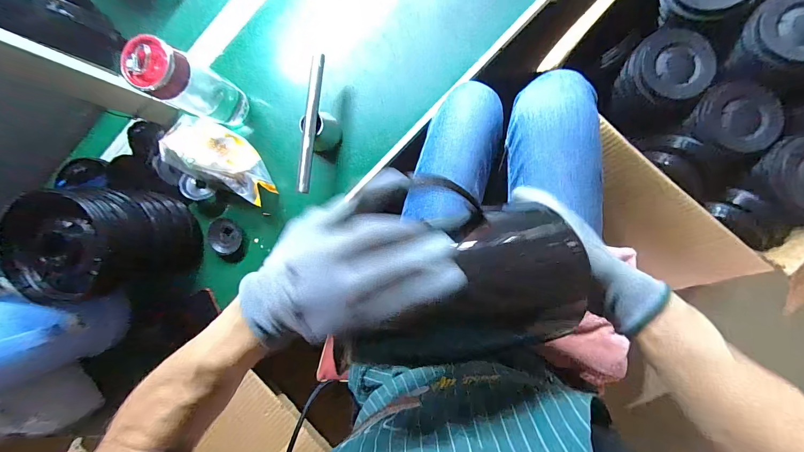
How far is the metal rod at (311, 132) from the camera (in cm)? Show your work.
Opposite edges: (317, 55), (301, 193)
Real span ≈ 20.3 cm
Apparent span = sqrt((317 - 301)^2 + (193 - 55)^2) = 139 px
Focal length ≈ 340 px
Depth = focal length * real span / apparent span = 340 * 20.3 / 139 = 49.7 cm
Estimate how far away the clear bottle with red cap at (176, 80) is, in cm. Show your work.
Opposite edges: (122, 50), (248, 113)
Real span ≈ 20.4 cm
Apparent span = sqrt((248 - 122)^2 + (113 - 50)^2) = 141 px
Depth = focal length * real span / apparent span = 340 * 20.4 / 141 = 49.2 cm
